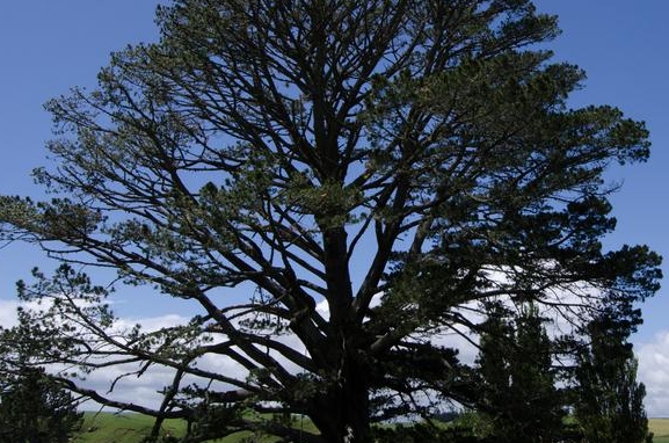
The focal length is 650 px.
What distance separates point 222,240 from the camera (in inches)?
632

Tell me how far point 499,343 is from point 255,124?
32.1ft

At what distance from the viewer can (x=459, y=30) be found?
62.6ft

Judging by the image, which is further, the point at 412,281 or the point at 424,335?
the point at 424,335

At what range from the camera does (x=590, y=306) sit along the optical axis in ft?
54.9

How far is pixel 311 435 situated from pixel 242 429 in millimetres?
2297

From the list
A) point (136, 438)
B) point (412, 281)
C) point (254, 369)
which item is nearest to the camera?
point (412, 281)

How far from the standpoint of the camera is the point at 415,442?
18.3 metres

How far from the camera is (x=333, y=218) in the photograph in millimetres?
15113

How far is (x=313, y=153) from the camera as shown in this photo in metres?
20.4

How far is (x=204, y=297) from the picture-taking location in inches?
704

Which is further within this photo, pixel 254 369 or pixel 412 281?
pixel 254 369

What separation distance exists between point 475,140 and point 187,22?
31.5 feet

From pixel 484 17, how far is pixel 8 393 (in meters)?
16.4

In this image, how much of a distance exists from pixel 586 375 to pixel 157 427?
11380mm

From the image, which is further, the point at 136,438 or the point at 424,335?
the point at 136,438

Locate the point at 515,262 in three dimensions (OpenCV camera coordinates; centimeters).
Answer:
(444, 101, 1571)

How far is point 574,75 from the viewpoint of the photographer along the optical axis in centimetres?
1756

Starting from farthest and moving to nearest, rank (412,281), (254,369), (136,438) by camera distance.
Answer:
(136,438)
(254,369)
(412,281)

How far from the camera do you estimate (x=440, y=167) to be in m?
16.1

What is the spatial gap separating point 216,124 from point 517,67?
927cm

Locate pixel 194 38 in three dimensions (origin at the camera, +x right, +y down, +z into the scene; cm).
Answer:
(-400, -527, 1918)

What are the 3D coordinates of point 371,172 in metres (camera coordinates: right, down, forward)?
(0.94, -1.23, 16.23)
